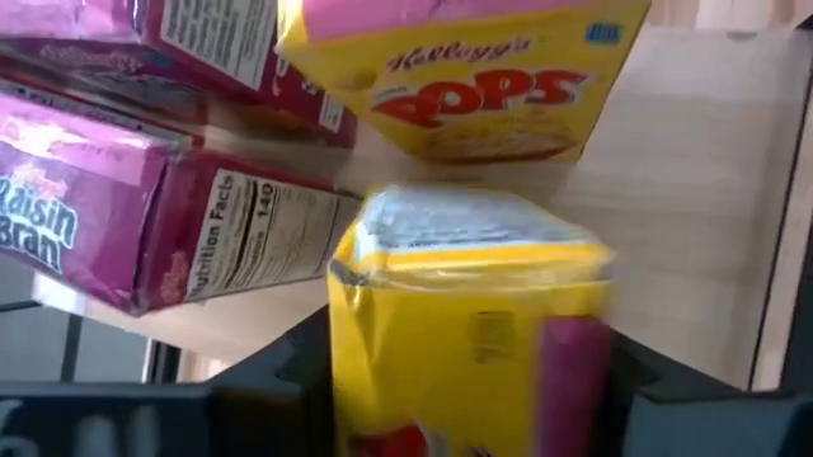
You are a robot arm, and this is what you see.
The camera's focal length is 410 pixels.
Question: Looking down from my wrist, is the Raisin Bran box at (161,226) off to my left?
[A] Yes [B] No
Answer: A

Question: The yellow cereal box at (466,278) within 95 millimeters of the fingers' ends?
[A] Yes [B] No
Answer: A

